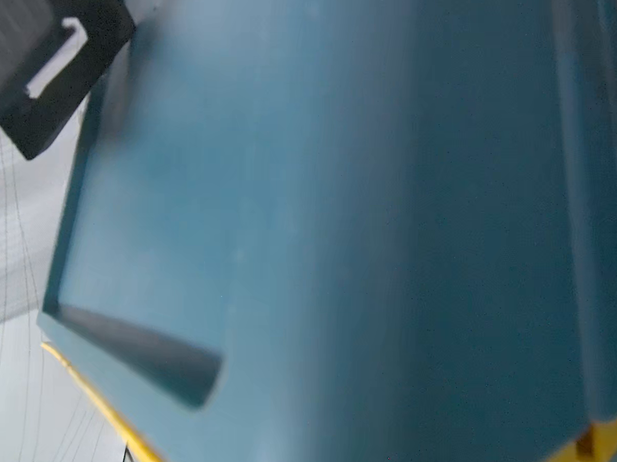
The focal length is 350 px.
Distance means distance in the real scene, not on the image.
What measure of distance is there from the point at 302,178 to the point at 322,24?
0.063ft

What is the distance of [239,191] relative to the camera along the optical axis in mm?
52

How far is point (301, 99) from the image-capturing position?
0.152ft

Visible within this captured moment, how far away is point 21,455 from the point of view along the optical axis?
21.42 inches

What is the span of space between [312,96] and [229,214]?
0.020 metres

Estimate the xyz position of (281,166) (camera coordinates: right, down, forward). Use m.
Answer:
(-0.004, -0.008, 0.047)

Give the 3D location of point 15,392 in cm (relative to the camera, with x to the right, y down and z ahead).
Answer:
(-47.3, 24.4, 53.3)

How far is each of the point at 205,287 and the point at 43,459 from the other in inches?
29.83

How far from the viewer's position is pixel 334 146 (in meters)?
0.044

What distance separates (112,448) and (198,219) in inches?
30.56

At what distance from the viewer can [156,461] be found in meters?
0.066

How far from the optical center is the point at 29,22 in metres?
0.065

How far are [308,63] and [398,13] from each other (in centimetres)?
1.3

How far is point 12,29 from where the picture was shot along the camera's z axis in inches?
2.53

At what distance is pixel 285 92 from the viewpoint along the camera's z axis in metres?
0.048

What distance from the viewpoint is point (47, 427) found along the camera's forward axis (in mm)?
565

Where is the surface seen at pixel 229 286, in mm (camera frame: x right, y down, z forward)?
(-12, 8, 53)
